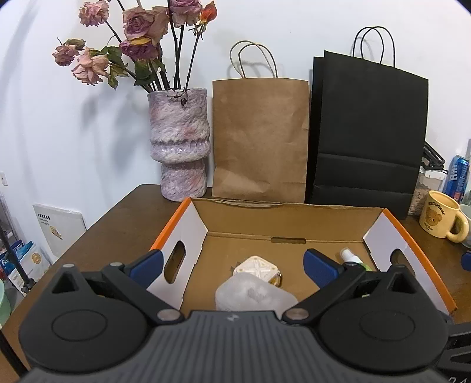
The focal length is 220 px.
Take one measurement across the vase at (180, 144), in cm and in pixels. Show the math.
Real span ≈ 12.6 cm
Edge pixels: (151, 147), (210, 143)
Span in pixels = √((210 - 151)² + (147 - 143)²) = 59 px
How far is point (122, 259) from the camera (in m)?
0.308
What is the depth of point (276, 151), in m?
0.443
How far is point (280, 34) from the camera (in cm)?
39.4
